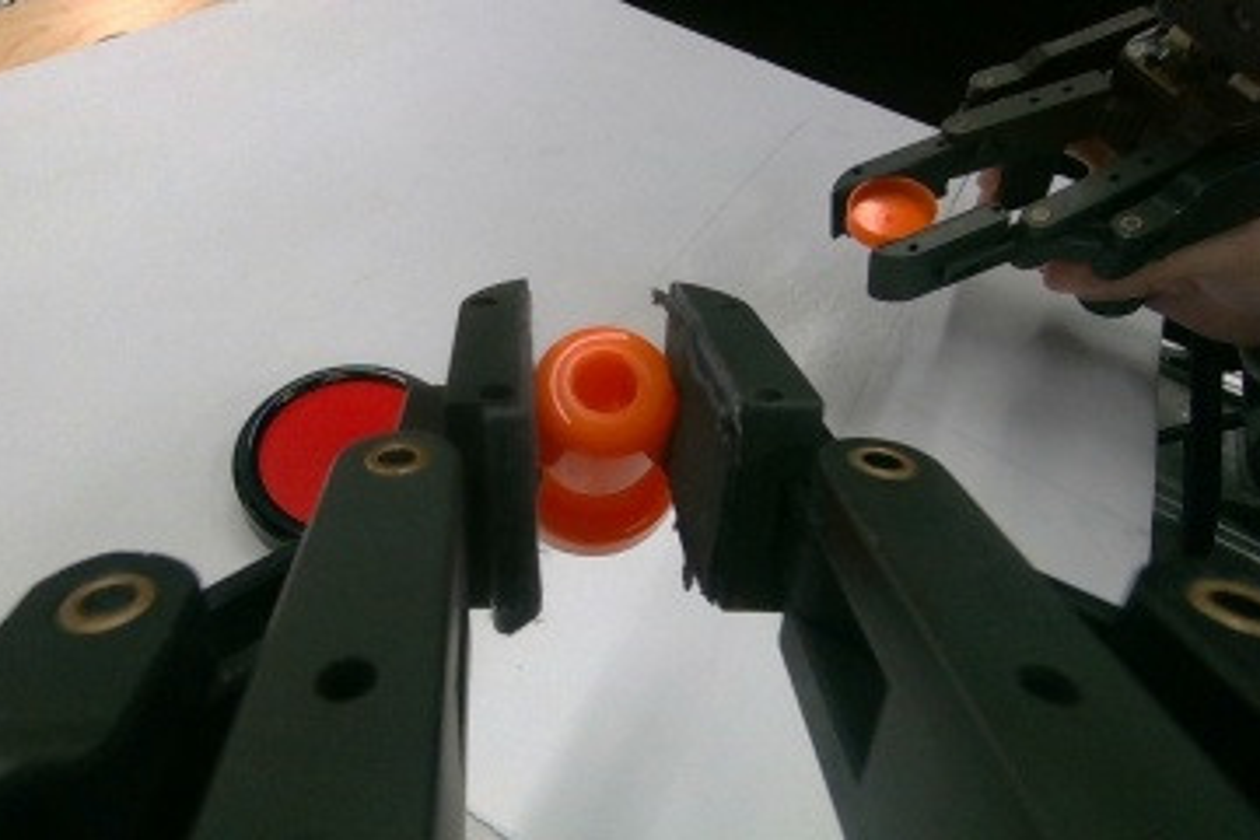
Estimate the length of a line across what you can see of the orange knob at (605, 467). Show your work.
Real span ≈ 3.0 cm
Edges: (605, 330), (605, 551)
Apparent span = 551 − 330 = 221 px
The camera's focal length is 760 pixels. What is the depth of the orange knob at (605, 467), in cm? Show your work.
Distance = focal length × real span ÷ apparent span = 760 × 3.0 ÷ 221 = 10.3 cm
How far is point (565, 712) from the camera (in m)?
0.194
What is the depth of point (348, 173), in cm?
32.8
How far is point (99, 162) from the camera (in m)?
0.305
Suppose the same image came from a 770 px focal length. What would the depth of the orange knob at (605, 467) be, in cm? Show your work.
Distance = focal length × real span ÷ apparent span = 770 × 3.0 ÷ 221 = 10.5 cm
